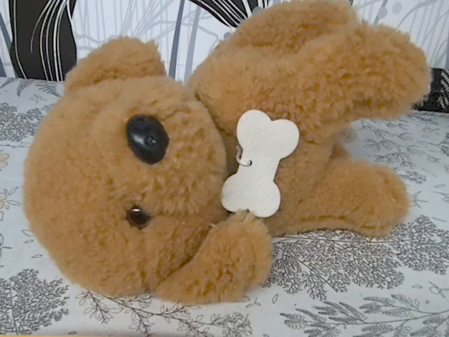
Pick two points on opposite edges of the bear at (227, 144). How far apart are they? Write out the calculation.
Physical size: about 12.8 cm
Opposite edges: (208, 55), (258, 285)
Apparent size = sqrt((258 - 208)^2 + (285 - 55)^2) = 235 px
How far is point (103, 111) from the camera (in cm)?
19.9
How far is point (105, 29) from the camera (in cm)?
44.4
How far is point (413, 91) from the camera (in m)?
0.229
